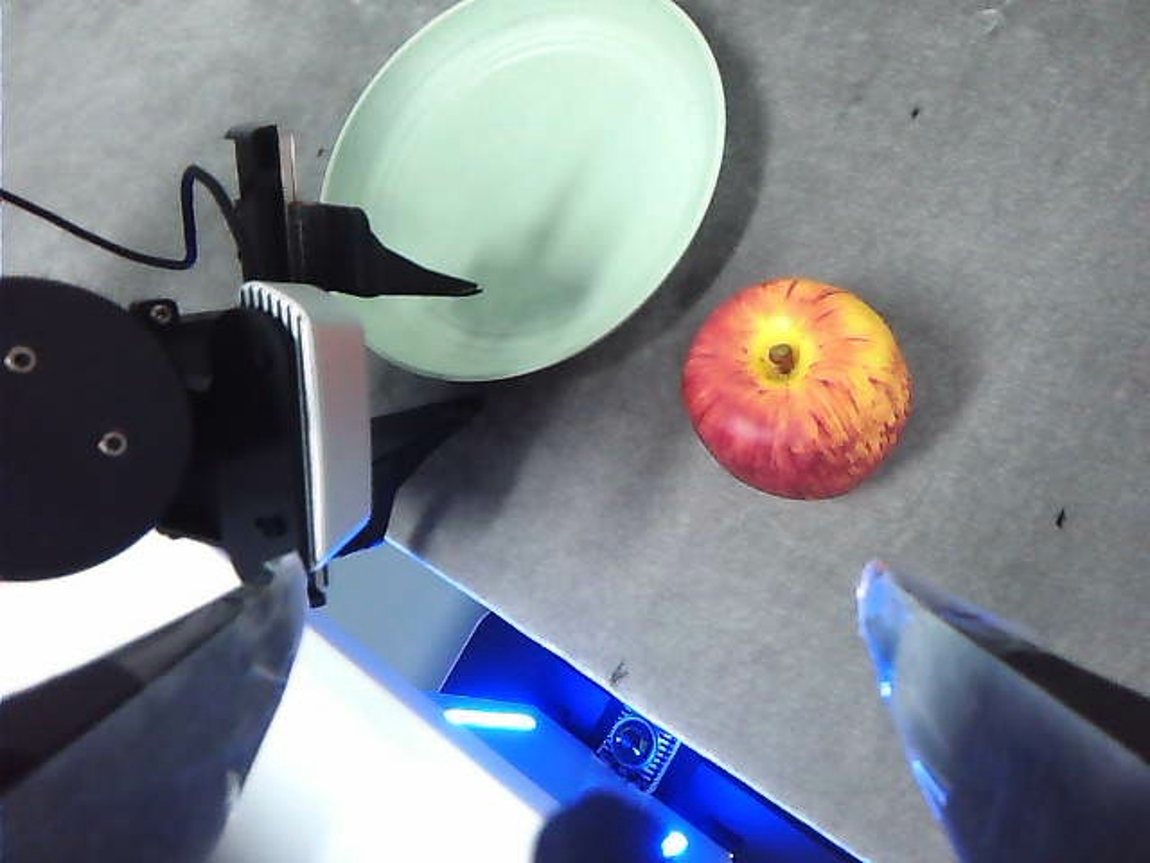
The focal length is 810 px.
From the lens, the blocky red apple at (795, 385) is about 24.9 cm away.
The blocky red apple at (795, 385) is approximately 7.2 cm in width.
